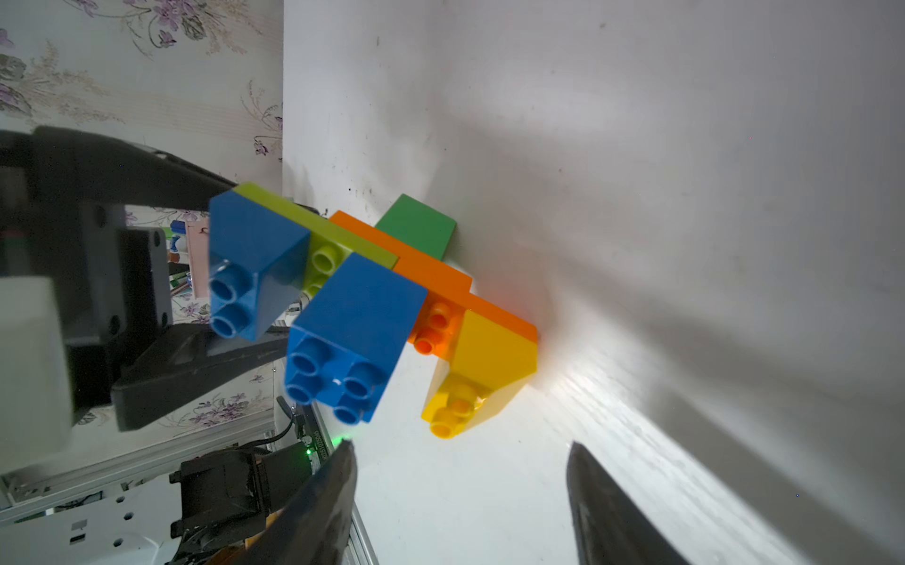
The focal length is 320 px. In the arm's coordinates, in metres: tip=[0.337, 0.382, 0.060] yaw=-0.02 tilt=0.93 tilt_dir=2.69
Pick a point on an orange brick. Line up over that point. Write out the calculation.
Orange brick: pixel (430, 273)
Going straight down, the gripper lands at: (558, 403)
Gap right in the image ≈ -0.033 m
Gap up in the image ≈ 0.049 m
Image right, in the arm's axes = (cos(yaw), sin(yaw)) = (cos(-0.02), sin(-0.02)) = (1.000, -0.020)
Image up, in the arm's axes = (-sin(yaw), cos(yaw)) = (0.020, 1.000)
Move = gap right × image right + gap up × image up = -0.033 × (1.000, -0.020) + 0.049 × (0.020, 1.000) = (-0.032, 0.050) m
Goal = tip + move = (0.337, 0.382) + (-0.032, 0.050) = (0.305, 0.432) m
Length of the move = √((-0.032)² + 0.050²) = 0.059 m
Lined up before the move (within 0.02 m)? 0.059 ≥ 0.02, so no
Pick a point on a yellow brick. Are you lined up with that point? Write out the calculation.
Yellow brick: pixel (494, 352)
Going straight down, the gripper lands at: (558, 403)
Gap right in the image ≈ -0.007 m
Gap up in the image ≈ 0.025 m
Image right, in the arm's axes = (cos(yaw), sin(yaw)) = (cos(-0.02), sin(-0.02)) = (1.000, -0.020)
Image up, in the arm's axes = (-sin(yaw), cos(yaw)) = (0.020, 1.000)
Move = gap right × image right + gap up × image up = -0.007 × (1.000, -0.020) + 0.025 × (0.020, 1.000) = (-0.007, 0.025) m
Goal = tip + move = (0.337, 0.382) + (-0.007, 0.025) = (0.330, 0.407) m
Length of the move = √((-0.007)² + 0.025²) = 0.026 m
Lined up (within 0.02 m)? 0.026 ≥ 0.02, so no
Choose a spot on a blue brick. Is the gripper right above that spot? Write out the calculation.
Blue brick: pixel (255, 259)
Going straight down, the gripper lands at: (558, 403)
Gap right in the image ≈ -0.052 m
Gap up in the image ≈ 0.055 m
Image right, in the arm's axes = (cos(yaw), sin(yaw)) = (cos(-0.02), sin(-0.02)) = (1.000, -0.020)
Image up, in the arm's axes = (-sin(yaw), cos(yaw)) = (0.020, 1.000)
Move = gap right × image right + gap up × image up = -0.052 × (1.000, -0.020) + 0.055 × (0.020, 1.000) = (-0.051, 0.056) m
Goal = tip + move = (0.337, 0.382) + (-0.051, 0.056) = (0.286, 0.438) m
Length of the move = √((-0.051)² + 0.056²) = 0.076 m
Lined up (within 0.02 m)? 0.076 ≥ 0.02, so no
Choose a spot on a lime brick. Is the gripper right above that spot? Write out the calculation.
Lime brick: pixel (323, 245)
Going straight down, the gripper lands at: (558, 403)
Gap right in the image ≈ -0.056 m
Gap up in the image ≈ 0.059 m
Image right, in the arm's axes = (cos(yaw), sin(yaw)) = (cos(-0.02), sin(-0.02)) = (1.000, -0.020)
Image up, in the arm's axes = (-sin(yaw), cos(yaw)) = (0.020, 1.000)
Move = gap right × image right + gap up × image up = -0.056 × (1.000, -0.020) + 0.059 × (0.020, 1.000) = (-0.055, 0.060) m
Goal = tip + move = (0.337, 0.382) + (-0.055, 0.060) = (0.282, 0.442) m
Length of the move = √((-0.055)² + 0.060²) = 0.081 m
Lined up (within 0.02 m)? 0.081 ≥ 0.02, so no
